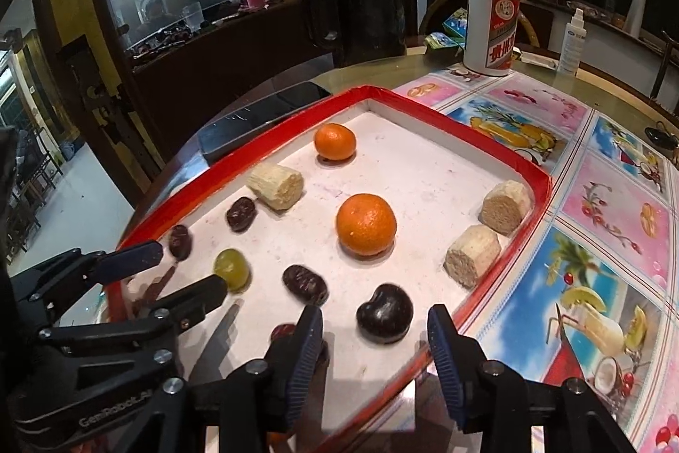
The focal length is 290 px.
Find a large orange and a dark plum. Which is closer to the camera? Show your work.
Large orange: pixel (366, 224), depth ≈ 15.8 cm
Dark plum: pixel (385, 312), depth ≈ 13.7 cm
Depths: 13.7 < 15.8
Answer: dark plum
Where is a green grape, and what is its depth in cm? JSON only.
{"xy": [232, 267], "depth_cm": 15.8}
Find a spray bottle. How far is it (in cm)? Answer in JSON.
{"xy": [574, 43], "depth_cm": 36.7}
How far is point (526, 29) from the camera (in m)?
1.01
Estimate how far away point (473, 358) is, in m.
0.08
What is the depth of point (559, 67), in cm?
43.1
